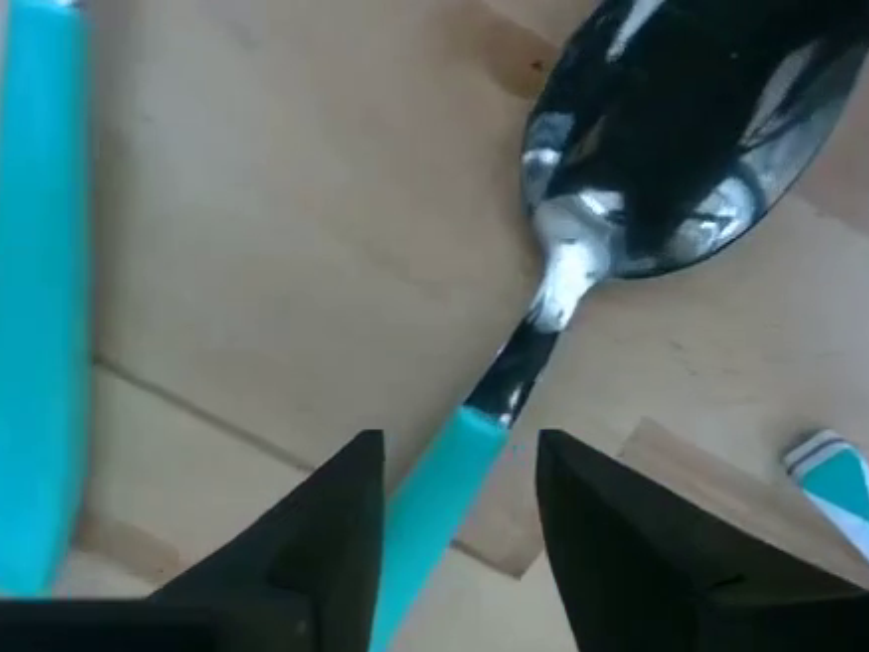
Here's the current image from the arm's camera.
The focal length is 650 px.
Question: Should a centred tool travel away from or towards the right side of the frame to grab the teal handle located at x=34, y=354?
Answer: Away from.

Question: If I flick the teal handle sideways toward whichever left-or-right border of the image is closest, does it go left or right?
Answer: Left.

